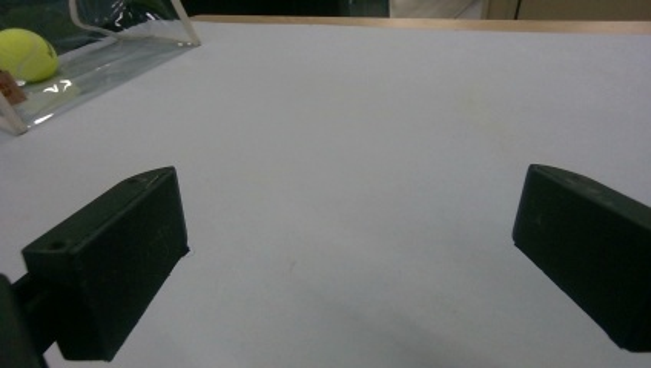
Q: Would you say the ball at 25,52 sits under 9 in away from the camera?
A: no
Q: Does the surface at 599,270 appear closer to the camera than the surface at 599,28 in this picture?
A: yes
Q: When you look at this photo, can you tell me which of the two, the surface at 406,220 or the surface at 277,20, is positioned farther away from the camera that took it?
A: the surface at 277,20
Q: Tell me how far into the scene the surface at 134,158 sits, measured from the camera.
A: 10.5 in
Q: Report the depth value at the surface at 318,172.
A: 8.6 in
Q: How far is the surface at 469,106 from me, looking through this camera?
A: 9.9 in
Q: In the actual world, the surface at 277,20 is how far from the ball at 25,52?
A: 14.0 in
